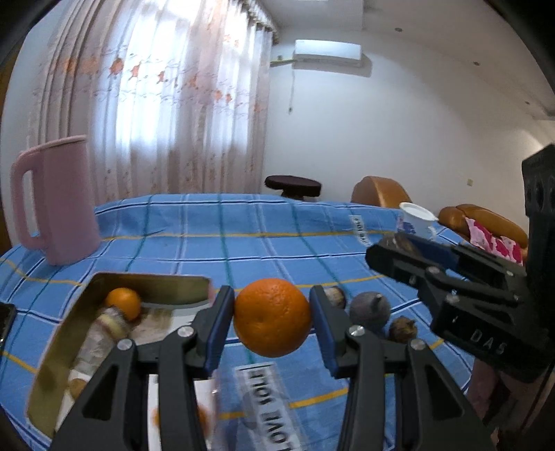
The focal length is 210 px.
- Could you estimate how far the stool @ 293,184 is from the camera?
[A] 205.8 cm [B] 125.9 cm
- A
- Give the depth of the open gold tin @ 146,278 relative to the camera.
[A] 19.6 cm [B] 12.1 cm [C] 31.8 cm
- A
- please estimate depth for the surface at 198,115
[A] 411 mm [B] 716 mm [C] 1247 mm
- C
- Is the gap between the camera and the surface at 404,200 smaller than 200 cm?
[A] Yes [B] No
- A
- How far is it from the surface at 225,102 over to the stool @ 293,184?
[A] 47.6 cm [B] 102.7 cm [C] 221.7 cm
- B
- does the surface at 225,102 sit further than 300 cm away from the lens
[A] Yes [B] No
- B
